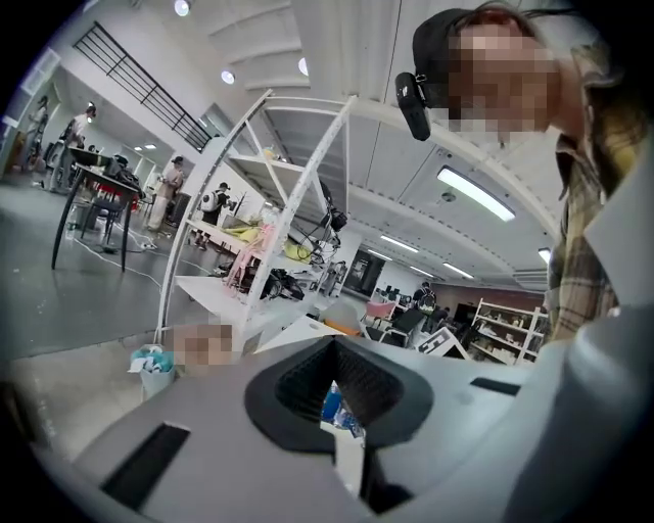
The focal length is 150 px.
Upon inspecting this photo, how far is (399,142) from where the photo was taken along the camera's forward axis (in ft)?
5.345

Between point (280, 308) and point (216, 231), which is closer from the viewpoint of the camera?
point (216, 231)

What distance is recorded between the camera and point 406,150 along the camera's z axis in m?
1.704

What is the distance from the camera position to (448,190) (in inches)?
77.09

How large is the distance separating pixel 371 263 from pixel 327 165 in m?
4.426

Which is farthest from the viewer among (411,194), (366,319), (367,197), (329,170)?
(366,319)

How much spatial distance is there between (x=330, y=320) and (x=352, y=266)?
12.808 ft

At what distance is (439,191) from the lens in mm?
2085

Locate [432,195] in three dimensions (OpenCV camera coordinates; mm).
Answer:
(1780, -1075, 2277)

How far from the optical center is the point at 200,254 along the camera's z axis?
263.5cm

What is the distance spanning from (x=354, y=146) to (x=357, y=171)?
597 mm

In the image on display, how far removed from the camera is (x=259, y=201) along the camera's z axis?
383.4cm

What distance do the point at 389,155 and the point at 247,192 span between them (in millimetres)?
3688

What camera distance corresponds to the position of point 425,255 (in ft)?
14.876

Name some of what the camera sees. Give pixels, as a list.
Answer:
- small blue scrap [333,401]

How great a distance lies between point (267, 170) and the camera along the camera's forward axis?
2.487ft

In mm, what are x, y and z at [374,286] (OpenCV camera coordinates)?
(1518, 1003, 5103)

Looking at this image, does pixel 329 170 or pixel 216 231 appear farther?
pixel 329 170
